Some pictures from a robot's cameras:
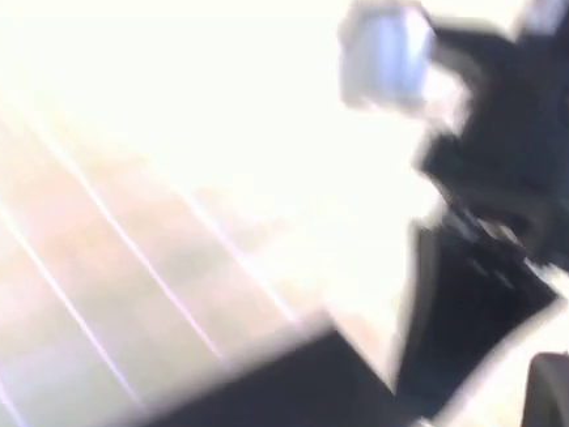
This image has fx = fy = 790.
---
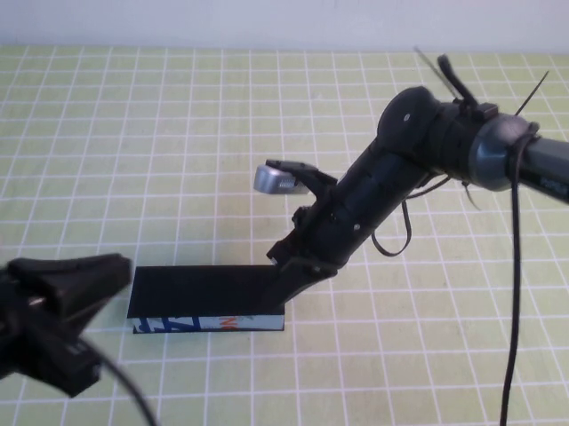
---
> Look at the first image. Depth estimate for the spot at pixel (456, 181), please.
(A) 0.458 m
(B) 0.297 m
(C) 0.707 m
(B) 0.297 m
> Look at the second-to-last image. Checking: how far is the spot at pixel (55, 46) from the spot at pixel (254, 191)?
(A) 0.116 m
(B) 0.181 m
(B) 0.181 m
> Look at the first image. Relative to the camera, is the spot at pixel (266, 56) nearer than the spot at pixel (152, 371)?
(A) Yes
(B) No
(B) No
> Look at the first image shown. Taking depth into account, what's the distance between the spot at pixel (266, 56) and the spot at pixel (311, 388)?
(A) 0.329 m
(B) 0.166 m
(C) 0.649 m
(A) 0.329 m
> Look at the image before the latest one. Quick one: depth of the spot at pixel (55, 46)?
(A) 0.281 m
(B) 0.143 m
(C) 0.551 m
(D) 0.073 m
(C) 0.551 m
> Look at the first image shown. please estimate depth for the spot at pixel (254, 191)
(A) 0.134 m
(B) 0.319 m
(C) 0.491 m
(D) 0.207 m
(C) 0.491 m
